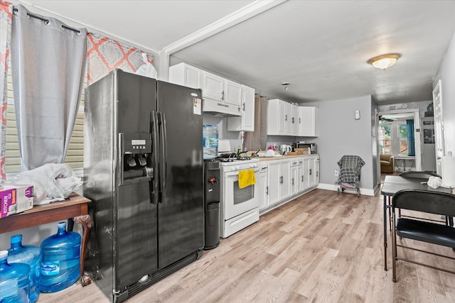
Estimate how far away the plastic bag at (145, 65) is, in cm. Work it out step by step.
Edge pixels: (146, 53), (139, 75)
True span ≈ 23.3 cm
Apparent span = sqrt((146 - 139)^2 + (75 - 53)^2) = 23 px
Focal length ≈ 220 px
Depth = focal length * true span / apparent span = 220 * 23.3 / 23 = 222.9 cm
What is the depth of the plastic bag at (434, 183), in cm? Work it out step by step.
Edge pixels: (426, 182), (441, 182)
True span ≈ 14.3 cm
Apparent span = 441 - 426 = 15 px
Depth = focal length * true span / apparent span = 220 * 14.3 / 15 = 209.7 cm
